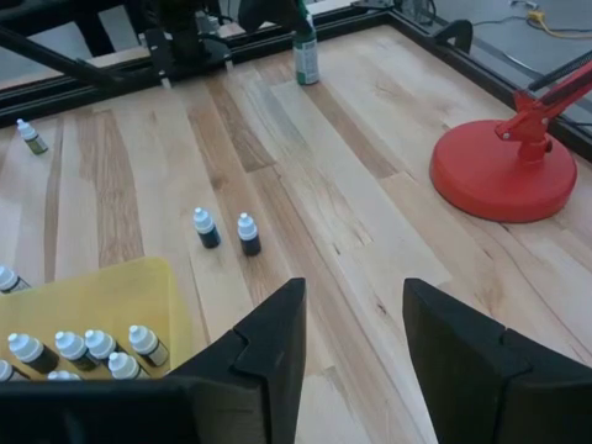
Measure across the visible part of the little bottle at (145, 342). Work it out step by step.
Physical span: about 4.1 cm
Edge pixels: (130, 327), (165, 362)
Span in the image = sqrt((165 - 130)^2 + (362 - 327)^2) = 49 px
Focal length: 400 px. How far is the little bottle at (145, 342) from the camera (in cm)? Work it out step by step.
Distance from the camera = focal length * physical span / span in the image = 400 * 4.1 / 49 = 33.5 cm
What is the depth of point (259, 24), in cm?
47.8
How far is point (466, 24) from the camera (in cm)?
64.0
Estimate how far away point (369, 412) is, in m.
0.292
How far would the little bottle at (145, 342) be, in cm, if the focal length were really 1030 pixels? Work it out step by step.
Distance from the camera = focal length * physical span / span in the image = 1030 * 4.1 / 49 = 86.2 cm
